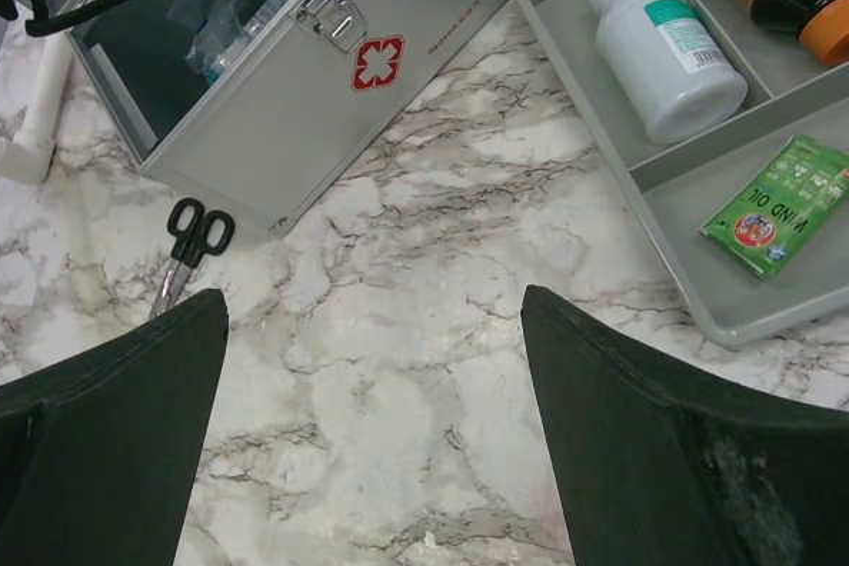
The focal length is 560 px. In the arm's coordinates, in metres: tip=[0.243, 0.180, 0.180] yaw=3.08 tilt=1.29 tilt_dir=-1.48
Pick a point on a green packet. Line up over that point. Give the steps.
Green packet: pixel (778, 205)
Where the gripper would land: (535, 371)
Error right in the picture ≈ 0.117 m
Error up in the picture ≈ 0.058 m
Picture right, in the arm's axes = (cos(yaw), sin(yaw)) = (cos(3.08), sin(3.08)) = (-0.998, 0.062)
Picture up, in the arm's axes = (-sin(yaw), cos(yaw)) = (-0.062, -0.998)
Move = error right · picture right + error up · picture up = 0.117 · (-0.998, 0.062) + 0.058 · (-0.062, -0.998) = (-0.120, -0.051) m
Target = tip + move = (0.243, 0.180) + (-0.120, -0.051) = (0.123, 0.129) m
Distance to move = √((-0.120)² + (-0.051)²) = 0.130 m
Lined up already (within 0.02 m)? 0.130 ≥ 0.02, so no
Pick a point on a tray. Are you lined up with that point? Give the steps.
Tray: pixel (685, 205)
Where the gripper would land: (535, 371)
Error right in the picture ≈ 0.083 m
Error up in the picture ≈ 0.074 m
Picture right, in the arm's axes = (cos(yaw), sin(yaw)) = (cos(3.08), sin(3.08)) = (-0.998, 0.062)
Picture up, in the arm's axes = (-sin(yaw), cos(yaw)) = (-0.062, -0.998)
Move = error right · picture right + error up · picture up = 0.083 · (-0.998, 0.062) + 0.074 · (-0.062, -0.998) = (-0.087, -0.069) m
Target = tip + move = (0.243, 0.180) + (-0.087, -0.069) = (0.156, 0.111) m
Distance to move = √((-0.087)² + (-0.069)²) = 0.111 m
Lined up (within 0.02 m)? 0.111 ≥ 0.02, so no
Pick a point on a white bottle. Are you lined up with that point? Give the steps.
White bottle: pixel (656, 47)
Where the gripper would land: (535, 371)
Error right in the picture ≈ 0.084 m
Error up in the picture ≈ 0.134 m
Picture right, in the arm's axes = (cos(yaw), sin(yaw)) = (cos(3.08), sin(3.08)) = (-0.998, 0.062)
Picture up, in the arm's axes = (-sin(yaw), cos(yaw)) = (-0.062, -0.998)
Move = error right · picture right + error up · picture up = 0.084 · (-0.998, 0.062) + 0.134 · (-0.062, -0.998) = (-0.092, -0.129) m
Target = tip + move = (0.243, 0.180) + (-0.092, -0.129) = (0.151, 0.051) m
Distance to move = √((-0.092)² + (-0.129)²) = 0.158 m
Lined up (within 0.02 m)? 0.158 ≥ 0.02, so no
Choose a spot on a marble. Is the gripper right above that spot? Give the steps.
Marble: pixel (375, 298)
Where the gripper would land: (535, 371)
Error right in the picture ≈ -0.092 m
Error up in the picture ≈ 0.050 m
Picture right, in the arm's axes = (cos(yaw), sin(yaw)) = (cos(3.08), sin(3.08)) = (-0.998, 0.062)
Picture up, in the arm's axes = (-sin(yaw), cos(yaw)) = (-0.062, -0.998)
Move = error right · picture right + error up · picture up = -0.092 · (-0.998, 0.062) + 0.050 · (-0.062, -0.998) = (0.089, -0.056) m
Target = tip + move = (0.243, 0.180) + (0.089, -0.056) = (0.332, 0.124) m
Distance to move = √(0.089² + (-0.056)²) = 0.105 m
Lined up (within 0.02 m)? 0.105 ≥ 0.02, so no
